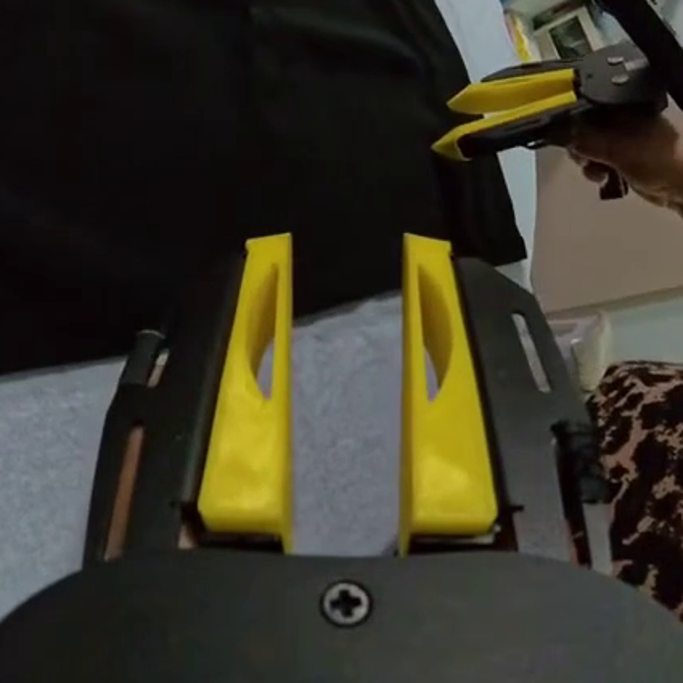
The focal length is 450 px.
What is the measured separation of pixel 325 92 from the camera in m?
0.310

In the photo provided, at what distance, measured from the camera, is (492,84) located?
358 mm

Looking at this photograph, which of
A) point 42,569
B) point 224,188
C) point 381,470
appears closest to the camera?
point 42,569

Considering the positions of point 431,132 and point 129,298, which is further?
point 431,132

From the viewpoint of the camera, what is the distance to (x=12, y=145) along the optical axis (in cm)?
17.1

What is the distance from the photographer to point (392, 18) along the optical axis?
0.374 metres

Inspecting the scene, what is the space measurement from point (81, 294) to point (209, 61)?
0.167 meters

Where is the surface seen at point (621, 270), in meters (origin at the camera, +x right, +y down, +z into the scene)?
(1.544, -0.332, 2.216)

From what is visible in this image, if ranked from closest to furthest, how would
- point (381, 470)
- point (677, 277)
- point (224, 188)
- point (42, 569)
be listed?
1. point (42, 569)
2. point (224, 188)
3. point (381, 470)
4. point (677, 277)

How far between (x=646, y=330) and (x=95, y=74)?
9.020ft

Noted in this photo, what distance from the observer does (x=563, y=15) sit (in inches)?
65.13

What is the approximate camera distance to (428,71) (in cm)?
40.9

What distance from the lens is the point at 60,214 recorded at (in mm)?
189

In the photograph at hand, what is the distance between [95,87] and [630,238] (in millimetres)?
2592

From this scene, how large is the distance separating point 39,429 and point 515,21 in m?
2.293

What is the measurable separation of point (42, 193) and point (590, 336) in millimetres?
1891

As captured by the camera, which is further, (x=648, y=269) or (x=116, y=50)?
(x=648, y=269)

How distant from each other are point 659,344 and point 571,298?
0.588m

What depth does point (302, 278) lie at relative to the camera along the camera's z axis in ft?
0.952

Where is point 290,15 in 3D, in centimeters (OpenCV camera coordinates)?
(-4.1, -24.8, 28.9)

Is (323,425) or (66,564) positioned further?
(323,425)

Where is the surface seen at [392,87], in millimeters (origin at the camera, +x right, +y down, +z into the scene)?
(48, -229, 370)

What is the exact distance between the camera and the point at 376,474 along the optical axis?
1.070 feet
